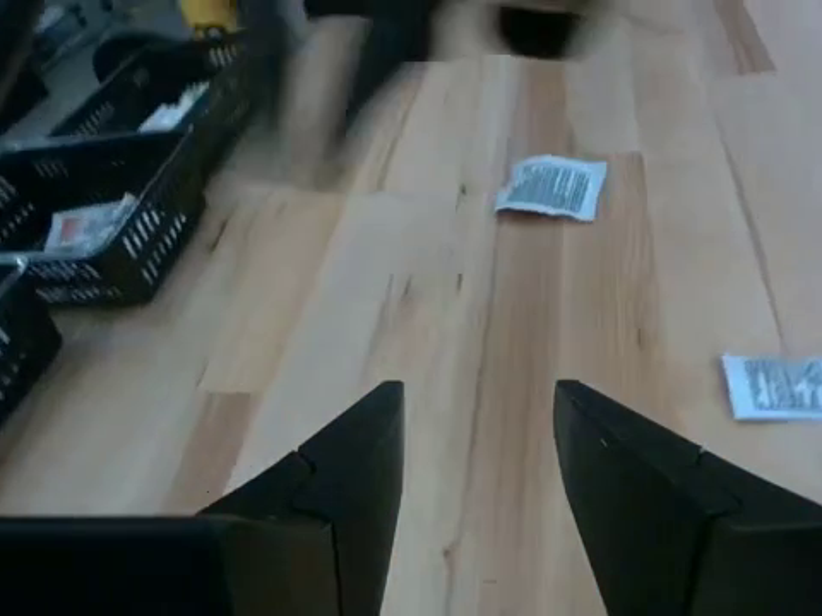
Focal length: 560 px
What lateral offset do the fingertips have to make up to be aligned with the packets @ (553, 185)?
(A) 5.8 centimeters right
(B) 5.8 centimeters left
(A) 5.8 centimeters right

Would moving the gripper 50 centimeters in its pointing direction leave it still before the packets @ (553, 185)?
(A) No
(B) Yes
(A) No

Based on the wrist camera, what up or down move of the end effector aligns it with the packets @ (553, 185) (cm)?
1.7 centimeters up

